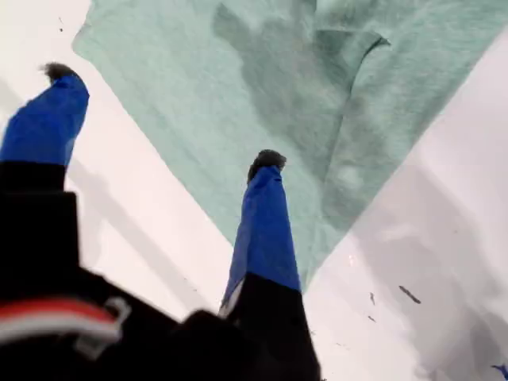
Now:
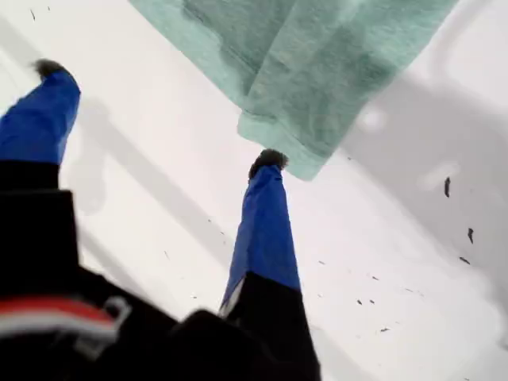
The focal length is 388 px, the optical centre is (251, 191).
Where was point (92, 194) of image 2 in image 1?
[88, 251]
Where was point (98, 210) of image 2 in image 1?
[92, 266]
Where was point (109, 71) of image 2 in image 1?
[113, 156]
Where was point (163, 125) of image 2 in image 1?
[153, 200]
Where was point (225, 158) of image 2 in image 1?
[198, 228]
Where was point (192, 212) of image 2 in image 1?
[171, 270]
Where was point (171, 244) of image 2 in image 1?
[152, 297]
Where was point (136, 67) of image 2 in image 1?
[135, 155]
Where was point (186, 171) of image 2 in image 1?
[168, 236]
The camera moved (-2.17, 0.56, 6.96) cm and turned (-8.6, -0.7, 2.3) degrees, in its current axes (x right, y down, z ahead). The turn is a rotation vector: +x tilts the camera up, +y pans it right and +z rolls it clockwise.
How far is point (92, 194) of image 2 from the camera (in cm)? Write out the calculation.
In image 1: (88, 251)
Lens distortion: small
With the camera's turn undone = (88, 251) rotated by (8.6, 0.7, -2.3) degrees = (97, 198)
Disparity in x = 97 − 92 = 5 px, too small to triangulate
Depth by eye ≈ 35.7 cm
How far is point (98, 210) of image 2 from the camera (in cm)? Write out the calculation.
In image 1: (92, 266)
Lens distortion: small
With the camera's turn undone = (92, 266) rotated by (8.6, 0.7, -2.3) degrees = (102, 213)
Disparity in x = 102 − 98 = 4 px, too small to triangulate
Depth by eye ≈ 36.7 cm
